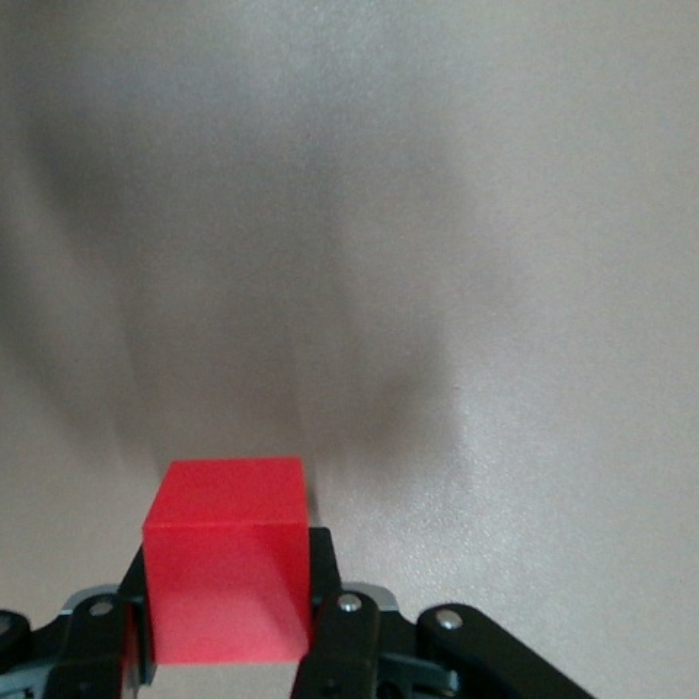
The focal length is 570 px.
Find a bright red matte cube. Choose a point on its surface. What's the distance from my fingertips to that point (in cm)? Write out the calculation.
Where the fingertips would meet: pixel (238, 557), depth ≈ 16.4 cm
Bright red matte cube: pixel (224, 530), depth ≈ 11.7 cm
Forward = object depth − fingertip depth = 11.7 − 16.4 = -4.7 cm
Right of the fingertips ≈ 0.0 cm
Down from the fingertips ≈ -2.2 cm
Distance = √(forward² + right² + down²) = √((-4.7)² + 0.0² + (-2.2)²) = 5.2 cm
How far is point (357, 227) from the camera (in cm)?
16.9
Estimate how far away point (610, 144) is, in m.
0.158
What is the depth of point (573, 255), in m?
0.161
